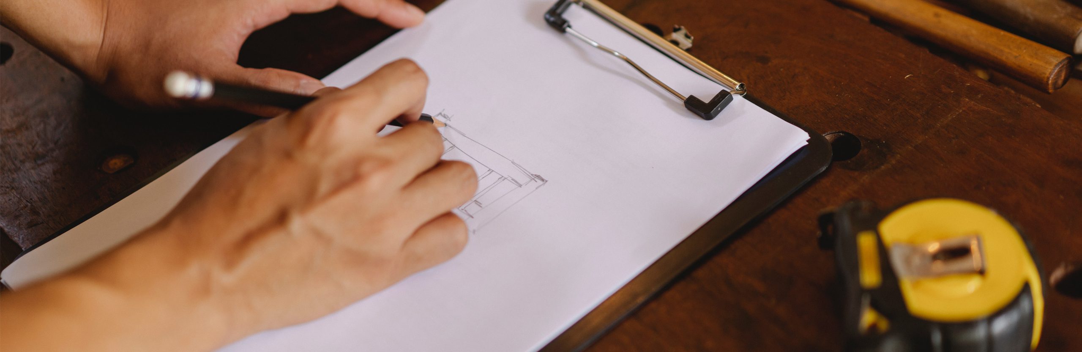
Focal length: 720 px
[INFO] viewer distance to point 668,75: 21.7 inches
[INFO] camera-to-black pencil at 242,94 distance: 16.2 inches
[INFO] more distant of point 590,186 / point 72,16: point 72,16
